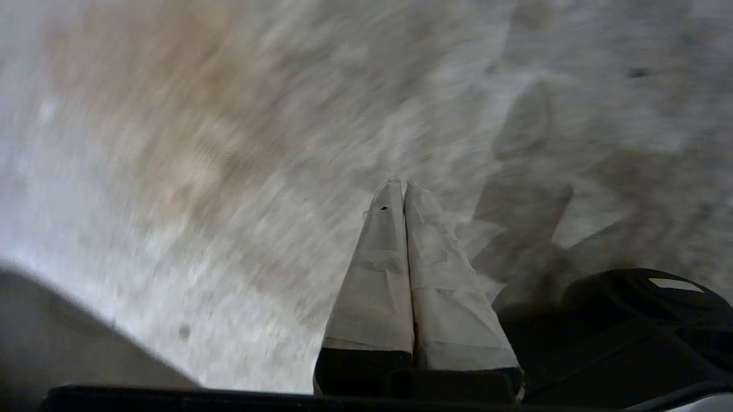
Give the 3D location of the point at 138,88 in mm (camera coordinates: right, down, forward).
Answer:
(-269, -147, 435)

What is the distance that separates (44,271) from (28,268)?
2.3 centimetres

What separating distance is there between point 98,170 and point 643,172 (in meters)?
0.673

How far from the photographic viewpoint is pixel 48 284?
0.539m

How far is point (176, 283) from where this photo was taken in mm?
525

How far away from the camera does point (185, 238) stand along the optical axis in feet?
1.640

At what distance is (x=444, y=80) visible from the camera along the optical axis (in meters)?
0.411

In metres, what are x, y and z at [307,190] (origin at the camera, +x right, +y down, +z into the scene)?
(-0.073, -0.027, 0.465)

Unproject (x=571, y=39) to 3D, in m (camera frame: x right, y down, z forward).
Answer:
(0.219, -0.184, 0.389)

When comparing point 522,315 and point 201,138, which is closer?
point 201,138

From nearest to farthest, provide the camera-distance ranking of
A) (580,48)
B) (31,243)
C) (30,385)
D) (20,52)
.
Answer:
(580,48), (20,52), (31,243), (30,385)

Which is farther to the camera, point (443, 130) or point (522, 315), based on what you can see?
point (522, 315)

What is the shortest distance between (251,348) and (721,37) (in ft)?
2.259

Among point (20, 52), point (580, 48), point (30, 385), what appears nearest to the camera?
point (580, 48)

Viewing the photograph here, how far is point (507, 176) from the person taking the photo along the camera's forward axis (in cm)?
44.4

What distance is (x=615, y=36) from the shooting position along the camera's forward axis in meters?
0.386

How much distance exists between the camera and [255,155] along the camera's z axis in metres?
0.454

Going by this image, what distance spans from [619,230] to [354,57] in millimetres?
388

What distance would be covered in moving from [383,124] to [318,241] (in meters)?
0.173

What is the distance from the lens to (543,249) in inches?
18.68

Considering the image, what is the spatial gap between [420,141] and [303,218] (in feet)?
0.578

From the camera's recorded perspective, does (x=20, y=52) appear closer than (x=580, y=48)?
No

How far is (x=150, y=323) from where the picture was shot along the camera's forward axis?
0.553 meters
